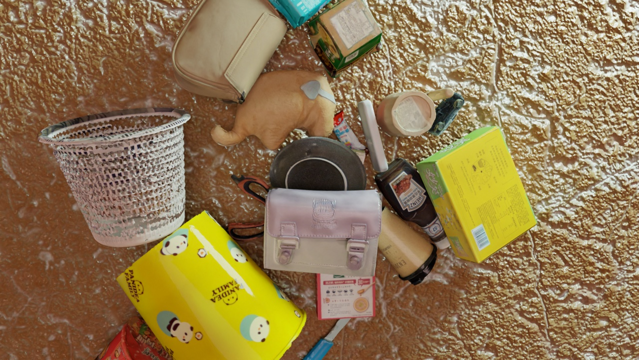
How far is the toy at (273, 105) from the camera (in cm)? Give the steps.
Edges: (210, 131), (332, 131)
True size across the view ≈ 21.8 cm
Apparent size = 332 - 210 = 122 px
Focal length ≈ 460 px
Depth = focal length · true size / apparent size = 460 · 21.8 / 122 = 82.2 cm
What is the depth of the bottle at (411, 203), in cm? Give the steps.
Edges: (388, 164), (447, 247)
True size across the view ≈ 19.7 cm
Apparent size = √((447 - 388)² + (247 - 164)²) = 102 px
Depth = focal length · true size / apparent size = 460 · 19.7 / 102 = 88.8 cm
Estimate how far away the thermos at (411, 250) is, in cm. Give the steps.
Edges: (381, 223), (433, 265)
True size across the view ≈ 12.8 cm
Apparent size = √((433 - 381)² + (265 - 223)²) = 67 px
Depth = focal length · true size / apparent size = 460 · 12.8 / 67 = 87.9 cm
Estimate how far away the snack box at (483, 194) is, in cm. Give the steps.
Edges: (455, 141), (501, 247)
True size across the view ≈ 21.8 cm
Apparent size = √((501 - 455)² + (247 - 141)²) = 116 px
Depth = focal length · true size / apparent size = 460 · 21.8 / 116 = 86.4 cm
